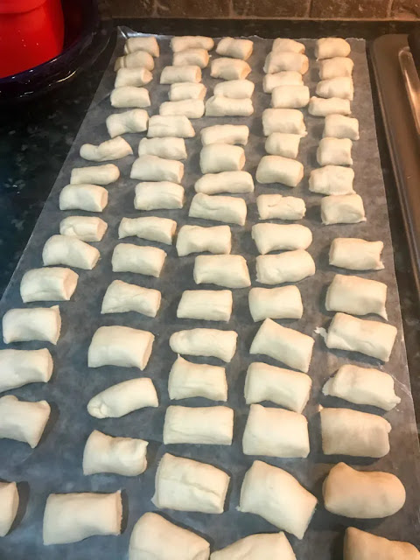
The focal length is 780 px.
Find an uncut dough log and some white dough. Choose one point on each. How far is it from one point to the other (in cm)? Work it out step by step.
Uncut dough log: pixel (362, 493), depth ≈ 38.3 cm
White dough: pixel (80, 516), depth ≈ 38.6 cm
Offset across the image ≈ 13.9 cm
Depth offset = 38.6 − 38.3 = 0.3 cm
Distance = √(offset across the image² + depth offset²) = √(13.9² + 0.3²) = 13.9 cm
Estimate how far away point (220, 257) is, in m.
0.474
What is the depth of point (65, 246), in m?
0.483
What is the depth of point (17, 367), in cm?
43.2
